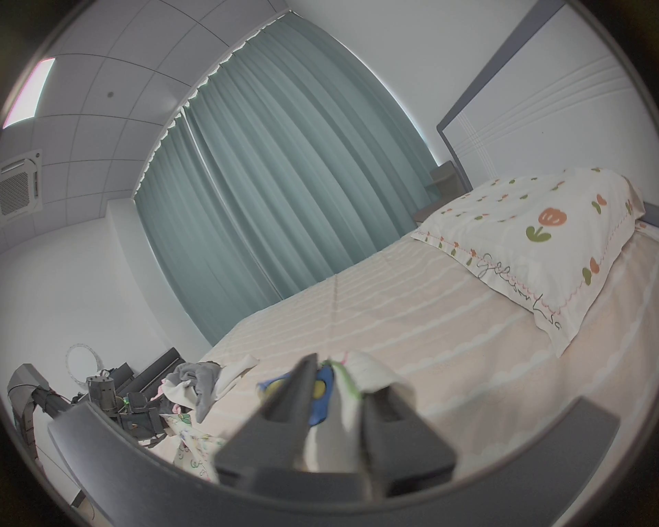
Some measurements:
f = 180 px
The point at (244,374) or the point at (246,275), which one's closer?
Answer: point at (244,374)
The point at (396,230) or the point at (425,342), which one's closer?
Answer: point at (425,342)
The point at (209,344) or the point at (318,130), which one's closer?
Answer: point at (318,130)
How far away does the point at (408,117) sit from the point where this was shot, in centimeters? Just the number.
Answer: 97.5
